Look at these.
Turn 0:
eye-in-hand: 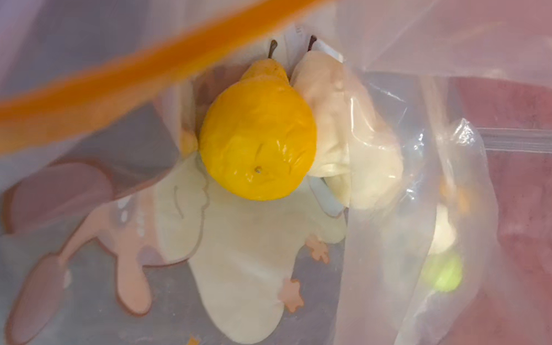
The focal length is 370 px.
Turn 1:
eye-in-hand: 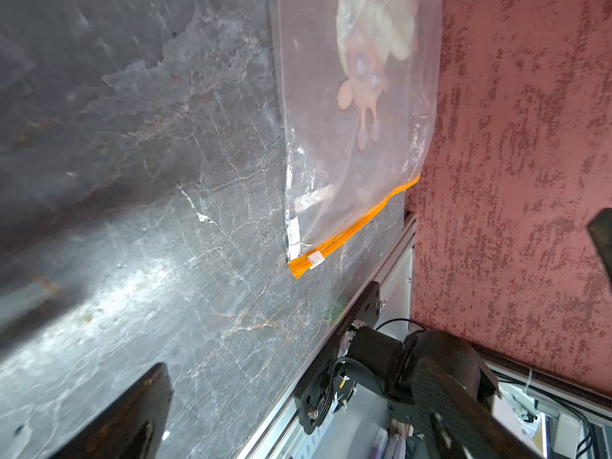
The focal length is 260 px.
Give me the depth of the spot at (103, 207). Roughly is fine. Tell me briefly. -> Somewhere near 11 centimeters.
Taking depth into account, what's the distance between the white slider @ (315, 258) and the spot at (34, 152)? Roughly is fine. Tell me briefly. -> About 19 centimeters apart.
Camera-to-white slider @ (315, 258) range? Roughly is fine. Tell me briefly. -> Roughly 23 centimeters.
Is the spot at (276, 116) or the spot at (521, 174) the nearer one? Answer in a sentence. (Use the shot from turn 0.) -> The spot at (276, 116) is the nearer one.
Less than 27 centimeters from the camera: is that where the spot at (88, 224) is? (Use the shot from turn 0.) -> yep
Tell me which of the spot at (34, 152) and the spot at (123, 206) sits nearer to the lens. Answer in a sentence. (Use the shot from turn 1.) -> The nearer one is the spot at (34, 152).
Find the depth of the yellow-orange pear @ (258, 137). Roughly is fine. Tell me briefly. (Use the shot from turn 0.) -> Around 21 centimeters.
